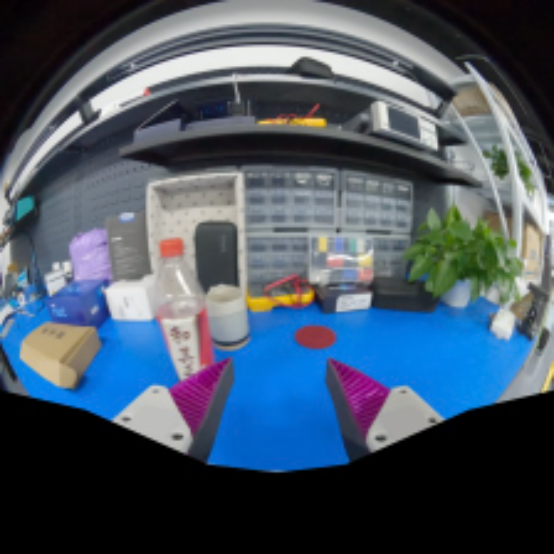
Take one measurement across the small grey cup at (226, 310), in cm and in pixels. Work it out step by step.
Physical size ≈ 12.5 cm
Edge pixels: (223, 284), (231, 346)
Size in the image = √((231 - 223)² + (346 - 284)²) = 63 px
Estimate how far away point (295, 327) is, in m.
0.481
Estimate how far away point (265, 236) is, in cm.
60.1
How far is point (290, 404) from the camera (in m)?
0.271
